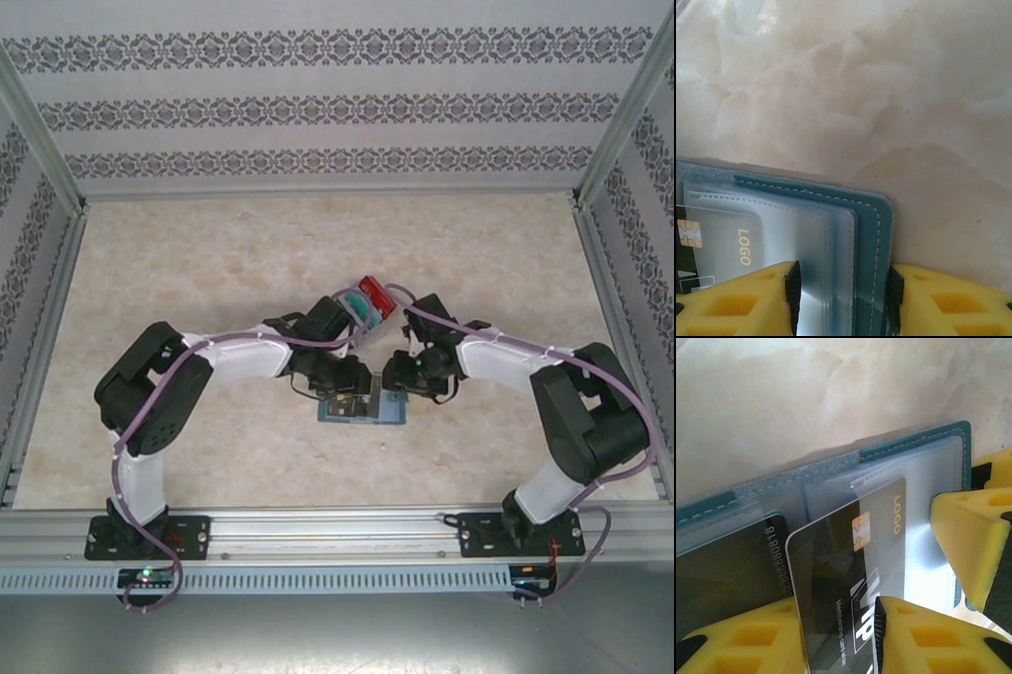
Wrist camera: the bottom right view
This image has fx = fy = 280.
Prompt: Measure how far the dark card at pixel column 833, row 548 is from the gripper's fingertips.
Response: Approx. 0.028 metres.

